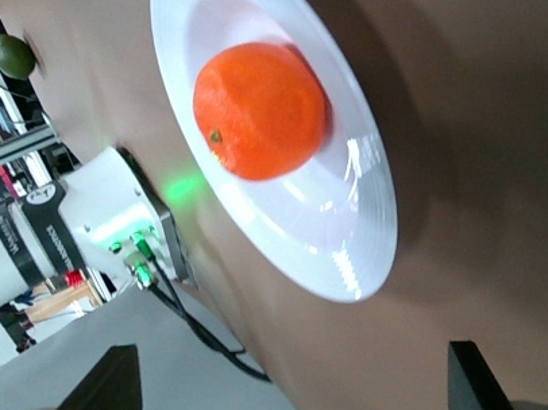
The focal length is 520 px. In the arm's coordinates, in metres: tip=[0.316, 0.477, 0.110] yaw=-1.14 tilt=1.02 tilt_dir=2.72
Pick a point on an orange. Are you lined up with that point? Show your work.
Orange: pixel (259, 103)
Spot straight below the gripper: (499, 194)
Offset right in the image ≈ -0.109 m
Offset up in the image ≈ 0.008 m
Image right, in the arm's axes = (cos(yaw), sin(yaw)) = (cos(-1.14), sin(-1.14)) = (0.418, -0.909)
Image up, in the arm's axes = (-sin(yaw), cos(yaw)) = (0.909, 0.418)
Move = offset right × image right + offset up × image up = -0.109 × (0.418, -0.909) + 0.008 × (0.909, 0.418) = (-0.038, 0.102) m
Target = tip + move = (0.316, 0.477) + (-0.038, 0.102) = (0.278, 0.579) m
Distance to move = √((-0.038)² + 0.102²) = 0.109 m
Lined up (within 0.02 m)? 0.109 ≥ 0.02, so no
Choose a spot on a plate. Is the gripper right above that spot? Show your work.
Plate: pixel (321, 219)
Spot straight below the gripper: (499, 194)
Offset right in the image ≈ -0.101 m
Offset up in the image ≈ -0.087 m
Image right, in the arm's axes = (cos(yaw), sin(yaw)) = (cos(-1.14), sin(-1.14)) = (0.418, -0.909)
Image up, in the arm's axes = (-sin(yaw), cos(yaw)) = (0.909, 0.418)
Move = offset right × image right + offset up × image up = -0.101 × (0.418, -0.909) + (-0.087) × (0.909, 0.418) = (-0.121, 0.055) m
Target = tip + move = (0.316, 0.477) + (-0.121, 0.055) = (0.195, 0.532) m
Distance to move = √((-0.121)² + 0.055²) = 0.133 m
Lined up (within 0.02 m)? 0.133 ≥ 0.02, so no
